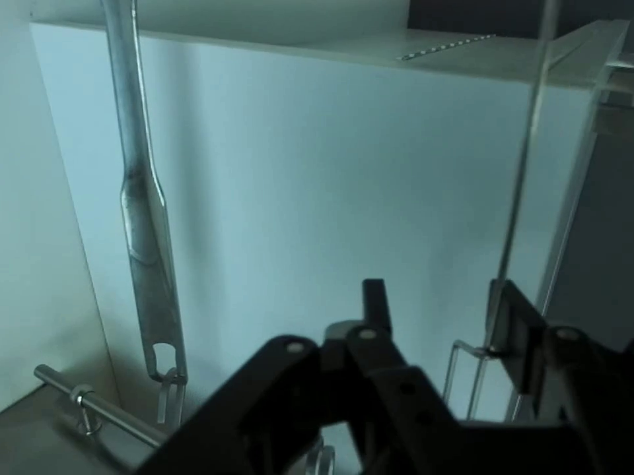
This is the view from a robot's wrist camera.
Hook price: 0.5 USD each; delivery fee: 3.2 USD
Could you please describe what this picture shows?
A black robotic gripper is in front of a large white box-like object, with metal utensils upright nearby and a metal rail at the lower left.

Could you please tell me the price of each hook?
0.5 USD

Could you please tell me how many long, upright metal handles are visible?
Two handles

please estimate depth for the spot at x=188, y=445
I need it in inches. Use a full sentence.
From the lens, the spot at x=188, y=445 is about 3.3 in away.

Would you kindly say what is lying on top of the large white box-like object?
A thin, striped, stick-like item is lying on top of it.

